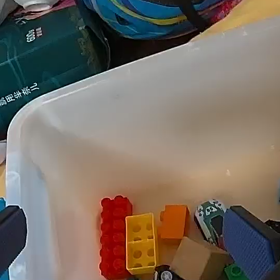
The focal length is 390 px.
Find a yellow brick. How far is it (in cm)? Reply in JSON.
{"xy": [141, 241], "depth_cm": 30.4}
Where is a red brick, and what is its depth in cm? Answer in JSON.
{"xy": [114, 236], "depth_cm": 31.6}
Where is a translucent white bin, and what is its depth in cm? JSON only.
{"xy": [176, 62], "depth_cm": 26.6}
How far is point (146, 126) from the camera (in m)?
0.301
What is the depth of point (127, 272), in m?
0.299
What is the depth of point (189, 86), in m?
0.282
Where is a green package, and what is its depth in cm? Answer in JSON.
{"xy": [10, 77], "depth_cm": 46.9}
